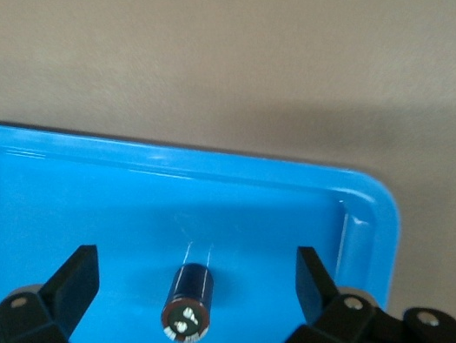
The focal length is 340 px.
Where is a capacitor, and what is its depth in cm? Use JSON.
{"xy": [185, 314], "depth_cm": 20.4}
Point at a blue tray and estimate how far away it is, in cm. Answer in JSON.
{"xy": [27, 195], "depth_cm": 24.9}
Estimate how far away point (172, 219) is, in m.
0.25
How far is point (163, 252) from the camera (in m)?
0.25
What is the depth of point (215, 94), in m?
0.24
